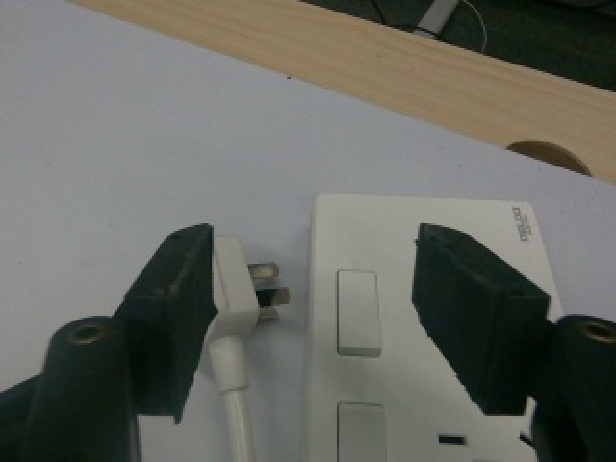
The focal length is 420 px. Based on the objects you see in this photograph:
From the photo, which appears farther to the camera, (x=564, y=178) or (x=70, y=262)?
(x=564, y=178)

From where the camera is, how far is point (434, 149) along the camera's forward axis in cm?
21.2

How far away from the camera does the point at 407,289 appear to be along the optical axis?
0.15m

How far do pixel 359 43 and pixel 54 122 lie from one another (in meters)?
0.20

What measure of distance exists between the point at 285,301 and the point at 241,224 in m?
0.05

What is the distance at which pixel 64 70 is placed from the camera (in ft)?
0.77

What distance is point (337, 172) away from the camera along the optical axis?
0.20 meters

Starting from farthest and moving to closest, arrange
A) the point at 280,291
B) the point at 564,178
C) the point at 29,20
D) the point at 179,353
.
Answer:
1. the point at 29,20
2. the point at 564,178
3. the point at 280,291
4. the point at 179,353

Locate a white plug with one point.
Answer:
(249, 289)

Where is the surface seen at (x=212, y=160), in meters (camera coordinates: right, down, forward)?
(-0.048, -0.035, 0.205)

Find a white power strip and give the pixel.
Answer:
(407, 318)

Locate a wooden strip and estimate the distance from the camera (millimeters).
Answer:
(464, 77), 271 millimeters

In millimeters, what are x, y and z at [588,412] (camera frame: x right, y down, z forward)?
(35, 23, 55)

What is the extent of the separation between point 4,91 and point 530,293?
0.28 metres

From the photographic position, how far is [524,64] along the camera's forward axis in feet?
3.96

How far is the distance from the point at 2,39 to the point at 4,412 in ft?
0.94

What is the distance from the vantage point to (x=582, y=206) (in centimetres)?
19.7

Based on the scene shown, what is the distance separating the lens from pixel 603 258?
18.4cm

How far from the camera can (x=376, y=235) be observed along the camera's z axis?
6.21 inches

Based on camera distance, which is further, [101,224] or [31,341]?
[101,224]
